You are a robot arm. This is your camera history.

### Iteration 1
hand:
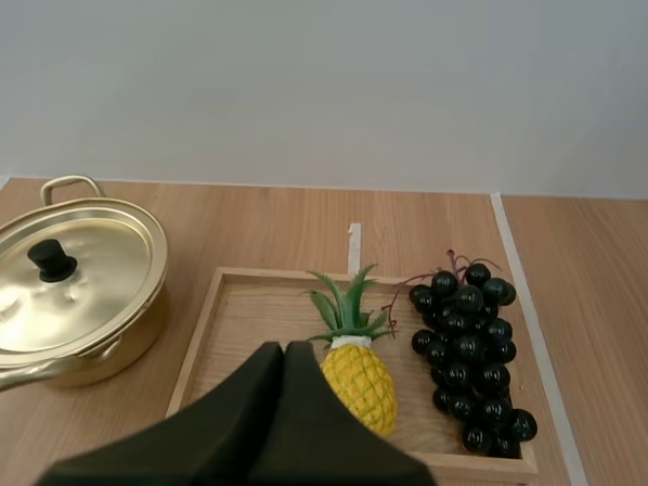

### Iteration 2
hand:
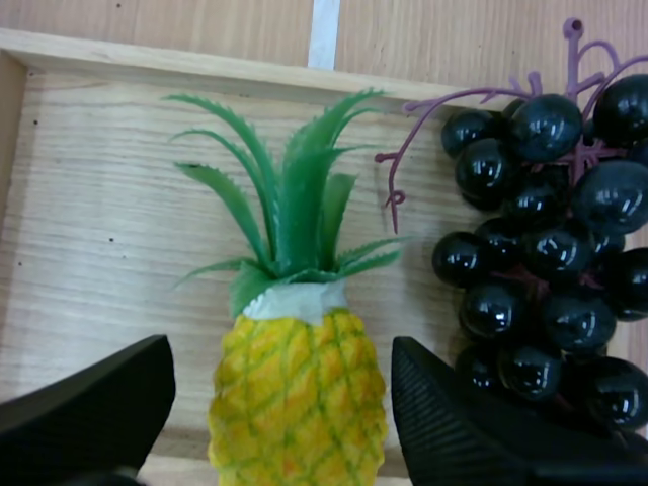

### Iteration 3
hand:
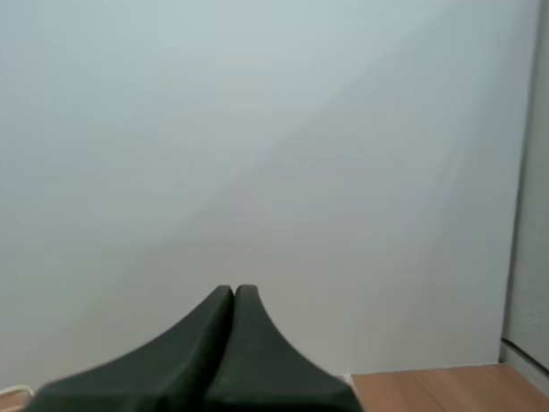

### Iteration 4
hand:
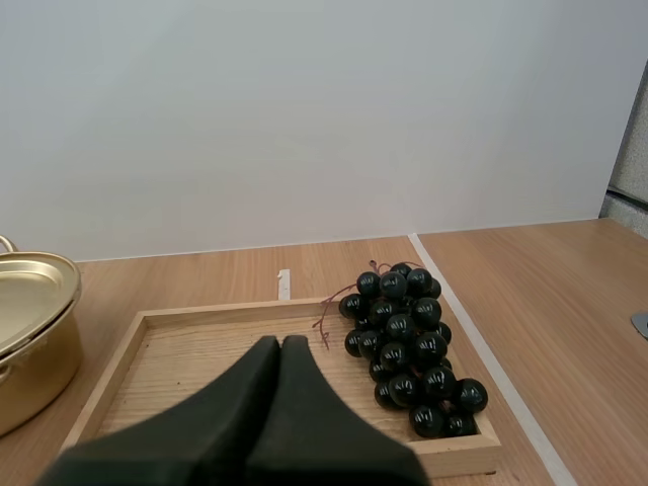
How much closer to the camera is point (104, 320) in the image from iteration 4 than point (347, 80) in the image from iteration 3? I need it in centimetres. 10.1 centimeters.
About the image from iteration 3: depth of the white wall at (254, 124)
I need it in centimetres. 48.0 centimeters.
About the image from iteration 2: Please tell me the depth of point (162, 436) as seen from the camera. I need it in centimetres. 15.7 centimeters.
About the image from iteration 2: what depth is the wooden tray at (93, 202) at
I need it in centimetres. 16.2 centimeters.
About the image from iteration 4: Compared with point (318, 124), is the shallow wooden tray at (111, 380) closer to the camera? Yes.
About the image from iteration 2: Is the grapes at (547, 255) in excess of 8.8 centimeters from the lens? Yes.
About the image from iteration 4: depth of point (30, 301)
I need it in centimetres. 29.5 centimeters.
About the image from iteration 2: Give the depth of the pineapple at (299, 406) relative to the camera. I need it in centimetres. 10.4 centimeters.
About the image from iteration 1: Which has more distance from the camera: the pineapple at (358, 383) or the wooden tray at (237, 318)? The wooden tray.
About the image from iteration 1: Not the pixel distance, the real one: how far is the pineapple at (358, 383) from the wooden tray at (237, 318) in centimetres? 14.7 centimeters.
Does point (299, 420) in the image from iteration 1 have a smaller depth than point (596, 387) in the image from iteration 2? Yes.
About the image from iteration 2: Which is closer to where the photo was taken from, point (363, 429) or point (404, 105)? Point (363, 429).
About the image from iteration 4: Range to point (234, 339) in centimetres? 33.5 centimeters.
